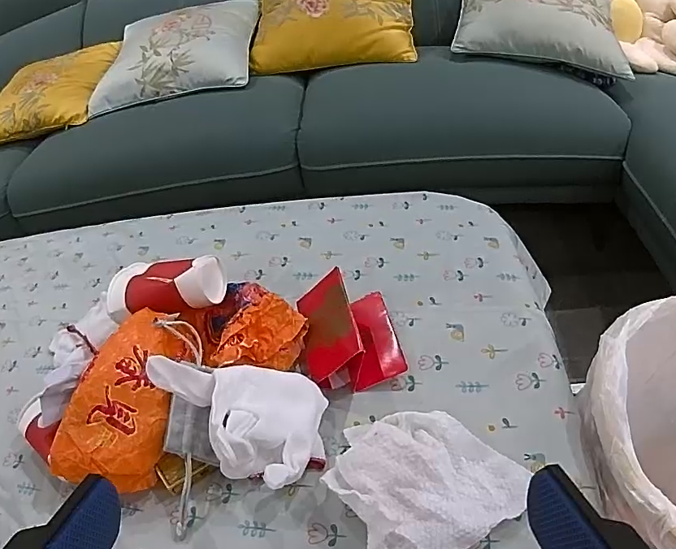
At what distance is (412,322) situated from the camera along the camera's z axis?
41.8cm

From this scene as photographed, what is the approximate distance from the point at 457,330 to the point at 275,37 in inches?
39.18

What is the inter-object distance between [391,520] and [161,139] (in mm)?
909

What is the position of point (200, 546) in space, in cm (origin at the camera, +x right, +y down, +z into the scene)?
(-8.9, 17.4, 27.9)

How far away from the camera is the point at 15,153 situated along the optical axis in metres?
1.060

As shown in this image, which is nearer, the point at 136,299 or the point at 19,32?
the point at 136,299

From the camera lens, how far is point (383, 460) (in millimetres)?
293

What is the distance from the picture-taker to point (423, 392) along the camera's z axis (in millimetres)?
363

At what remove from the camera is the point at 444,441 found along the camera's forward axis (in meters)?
0.322

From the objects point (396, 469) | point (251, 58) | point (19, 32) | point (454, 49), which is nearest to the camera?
point (396, 469)

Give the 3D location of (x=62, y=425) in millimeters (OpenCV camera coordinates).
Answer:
(-186, 98, 290)

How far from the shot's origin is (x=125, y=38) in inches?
48.21

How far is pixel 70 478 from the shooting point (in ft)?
0.931

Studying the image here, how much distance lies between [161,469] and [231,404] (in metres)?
0.074

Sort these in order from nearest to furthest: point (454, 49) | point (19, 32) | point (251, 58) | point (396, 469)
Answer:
point (396, 469), point (454, 49), point (251, 58), point (19, 32)

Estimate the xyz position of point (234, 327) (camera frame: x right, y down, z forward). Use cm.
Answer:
(-7.8, 3.9, 37.0)

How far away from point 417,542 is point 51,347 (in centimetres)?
38.1

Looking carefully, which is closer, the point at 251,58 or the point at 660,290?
the point at 660,290

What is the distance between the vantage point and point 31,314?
48.5cm

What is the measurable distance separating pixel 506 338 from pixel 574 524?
0.321m

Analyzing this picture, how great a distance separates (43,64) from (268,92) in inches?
30.55

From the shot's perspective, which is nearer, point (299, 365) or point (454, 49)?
point (299, 365)

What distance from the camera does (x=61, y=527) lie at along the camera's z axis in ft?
0.261
